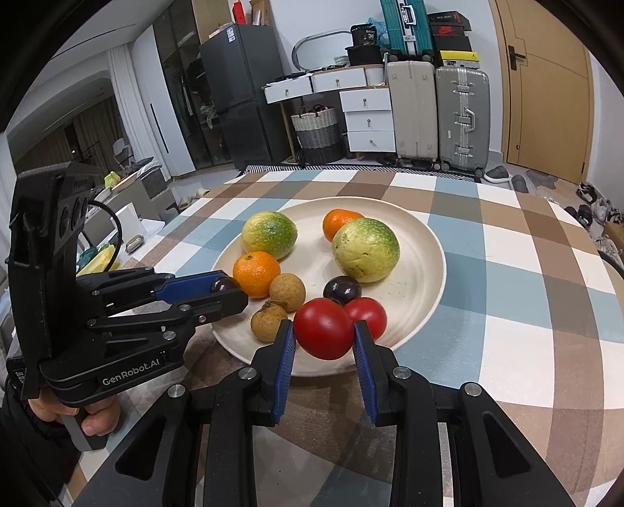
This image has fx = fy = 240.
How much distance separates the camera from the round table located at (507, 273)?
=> Approx. 0.167 metres.
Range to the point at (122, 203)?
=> Approx. 0.889 metres.
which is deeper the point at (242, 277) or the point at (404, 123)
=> The point at (404, 123).
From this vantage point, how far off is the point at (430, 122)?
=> Approx. 1.174 metres.
